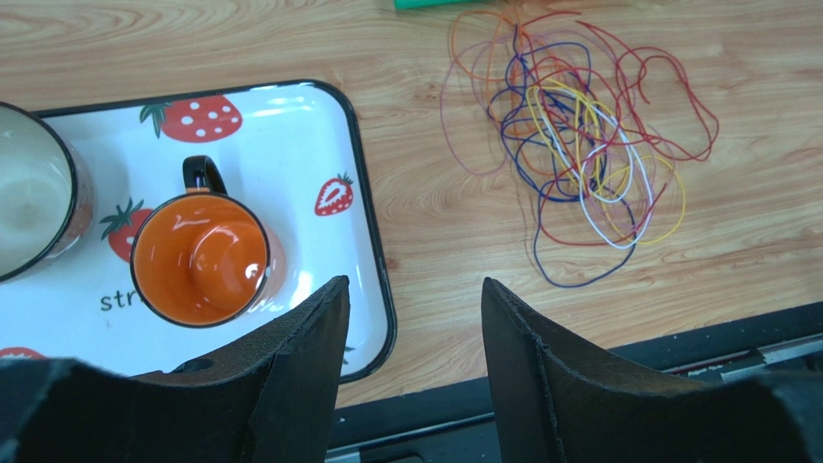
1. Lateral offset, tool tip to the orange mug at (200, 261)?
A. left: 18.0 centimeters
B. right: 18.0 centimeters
A. left: 18.0 centimeters
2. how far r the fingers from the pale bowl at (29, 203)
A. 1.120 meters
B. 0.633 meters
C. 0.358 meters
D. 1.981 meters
C. 0.358 meters
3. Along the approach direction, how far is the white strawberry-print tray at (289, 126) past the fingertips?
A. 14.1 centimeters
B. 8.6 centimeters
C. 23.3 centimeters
C. 23.3 centimeters
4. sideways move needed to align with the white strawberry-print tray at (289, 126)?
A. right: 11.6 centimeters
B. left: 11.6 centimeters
B. left: 11.6 centimeters
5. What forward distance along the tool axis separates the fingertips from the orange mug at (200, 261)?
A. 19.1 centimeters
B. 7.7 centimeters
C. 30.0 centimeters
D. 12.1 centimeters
D. 12.1 centimeters
